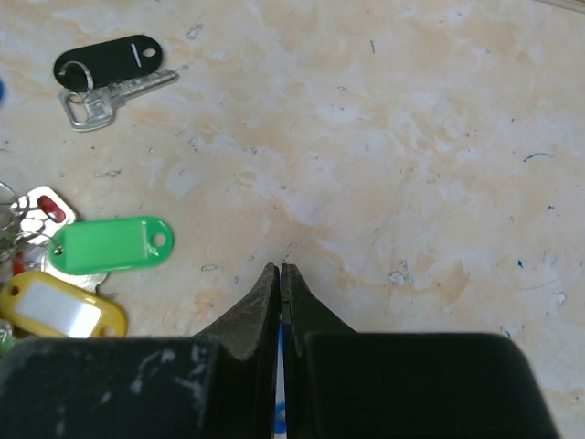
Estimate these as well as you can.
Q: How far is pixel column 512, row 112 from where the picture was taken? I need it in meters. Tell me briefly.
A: Pixel column 512, row 112 lies at roughly 0.189 m from the camera.
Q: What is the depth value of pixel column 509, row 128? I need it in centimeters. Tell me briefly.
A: Measured from the camera, pixel column 509, row 128 is 18.7 cm away.
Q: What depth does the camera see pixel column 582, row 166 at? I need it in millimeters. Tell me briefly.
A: Seen from the camera, pixel column 582, row 166 lies at a depth of 188 mm.
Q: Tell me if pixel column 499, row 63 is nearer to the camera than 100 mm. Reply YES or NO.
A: NO
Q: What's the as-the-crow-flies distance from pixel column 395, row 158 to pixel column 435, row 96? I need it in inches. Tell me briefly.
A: Measured point to point, pixel column 395, row 158 and pixel column 435, row 96 are 1.7 in apart.
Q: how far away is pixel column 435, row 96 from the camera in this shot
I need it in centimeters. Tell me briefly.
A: Looking through the camera, pixel column 435, row 96 is about 18.5 cm away.
